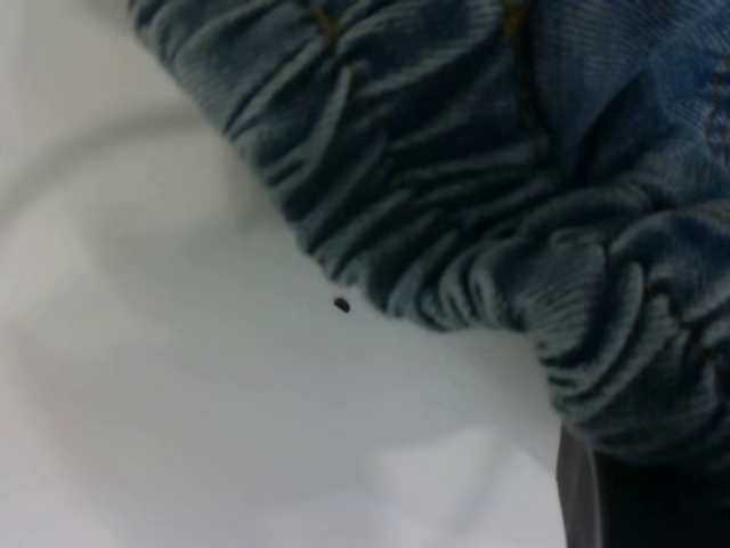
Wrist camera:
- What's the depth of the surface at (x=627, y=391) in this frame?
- ~10.4cm
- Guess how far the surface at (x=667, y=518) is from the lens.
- ~9.0cm
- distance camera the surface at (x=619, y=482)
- ~9.7cm
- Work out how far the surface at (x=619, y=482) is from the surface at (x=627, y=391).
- ~1.4cm
